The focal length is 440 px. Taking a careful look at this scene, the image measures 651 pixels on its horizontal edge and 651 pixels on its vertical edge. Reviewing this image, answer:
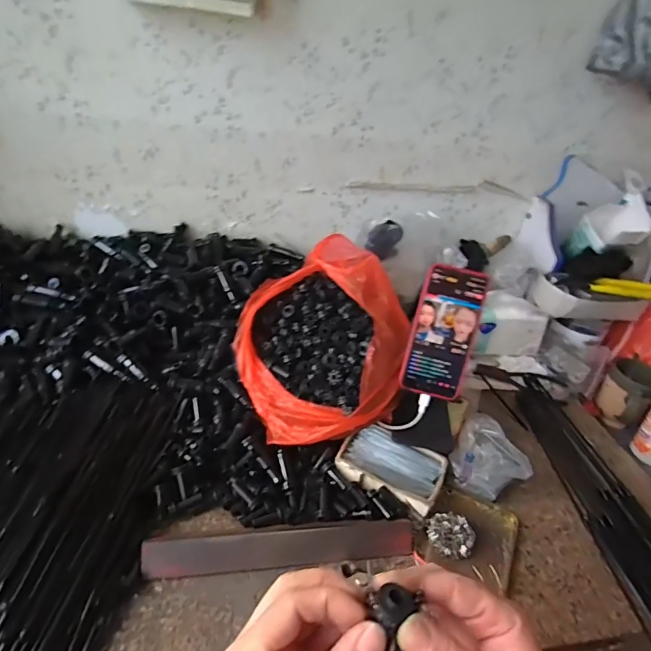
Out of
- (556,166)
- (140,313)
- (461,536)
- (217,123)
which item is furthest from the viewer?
(556,166)

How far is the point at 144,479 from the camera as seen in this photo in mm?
485

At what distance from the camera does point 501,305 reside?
0.76 m

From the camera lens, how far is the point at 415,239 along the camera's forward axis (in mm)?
790

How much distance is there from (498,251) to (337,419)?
1.713 feet

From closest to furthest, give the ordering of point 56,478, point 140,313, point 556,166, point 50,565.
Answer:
point 50,565 → point 56,478 → point 140,313 → point 556,166

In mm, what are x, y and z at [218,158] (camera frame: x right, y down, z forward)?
(-179, -277, 745)

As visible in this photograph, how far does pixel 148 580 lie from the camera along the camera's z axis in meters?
0.43

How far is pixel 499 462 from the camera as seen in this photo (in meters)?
0.55

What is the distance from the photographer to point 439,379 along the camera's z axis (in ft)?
1.86

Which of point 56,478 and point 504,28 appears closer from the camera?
point 56,478

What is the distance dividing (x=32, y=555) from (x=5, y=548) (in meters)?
0.03

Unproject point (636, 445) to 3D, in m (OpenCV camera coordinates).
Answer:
(0.528, 0.205, 0.745)

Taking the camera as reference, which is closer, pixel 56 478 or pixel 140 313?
pixel 56 478

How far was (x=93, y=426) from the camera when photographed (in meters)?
0.50

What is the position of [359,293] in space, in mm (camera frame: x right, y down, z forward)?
(45, -43, 592)

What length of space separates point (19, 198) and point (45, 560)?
59.4 cm

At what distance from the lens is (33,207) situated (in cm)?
74.1

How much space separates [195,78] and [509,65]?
0.52 m

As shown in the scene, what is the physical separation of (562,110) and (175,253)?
2.453ft

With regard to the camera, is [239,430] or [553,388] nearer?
[239,430]

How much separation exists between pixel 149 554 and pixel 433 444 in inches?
14.36

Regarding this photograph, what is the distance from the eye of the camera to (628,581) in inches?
19.43
